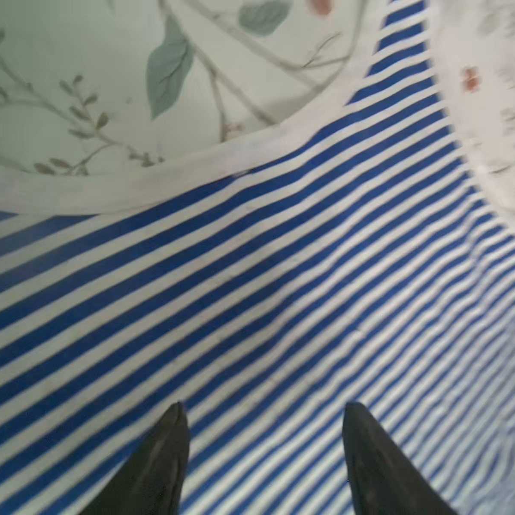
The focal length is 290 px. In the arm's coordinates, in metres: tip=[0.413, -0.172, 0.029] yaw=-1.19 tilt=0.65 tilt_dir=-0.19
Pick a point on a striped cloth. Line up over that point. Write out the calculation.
Striped cloth: pixel (334, 277)
Going straight down, the gripper lands at: (245, 393)
Error right in the picture: about 0.044 m
Error up in the picture: about 0.044 m
Picture right, in the arm's axes = (cos(yaw), sin(yaw)) = (cos(-1.19), sin(-1.19)) = (0.372, -0.928)
Picture up, in the arm's axes = (-sin(yaw), cos(yaw)) = (0.928, 0.372)
Move = error right * picture right + error up * picture up = 0.044 * (0.372, -0.928) + 0.044 * (0.928, 0.372) = (0.057, -0.024) m
New position = tip + move = (0.413, -0.172) + (0.057, -0.024) = (0.470, -0.196) m
Length of the move = sqrt(0.057^2 + (-0.024)^2) = 0.062 m
Already lined up (within 0.02 m)? 0.062 >= 0.02, so no
